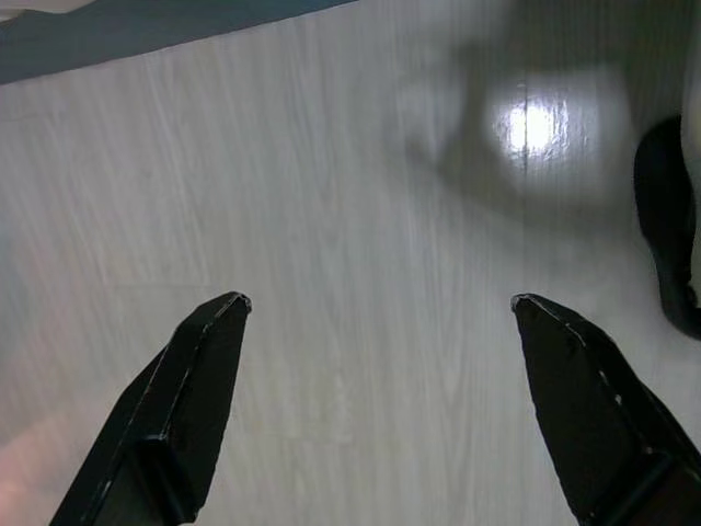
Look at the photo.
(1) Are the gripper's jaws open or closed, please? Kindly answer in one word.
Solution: Open
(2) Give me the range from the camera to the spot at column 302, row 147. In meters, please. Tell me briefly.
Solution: Estimated at 0.52 metres.
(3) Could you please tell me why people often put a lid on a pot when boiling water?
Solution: A lid traps heat, so the water boils faster.
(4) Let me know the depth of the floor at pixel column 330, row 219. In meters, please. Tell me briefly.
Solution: 0.54 metres or so.
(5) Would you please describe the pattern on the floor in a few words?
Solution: Pale, streaky wood grain
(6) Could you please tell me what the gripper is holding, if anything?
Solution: The gripper isn't holding anything.
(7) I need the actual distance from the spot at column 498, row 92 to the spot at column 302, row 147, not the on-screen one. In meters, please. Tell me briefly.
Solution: Straight line: 0.22 metres.
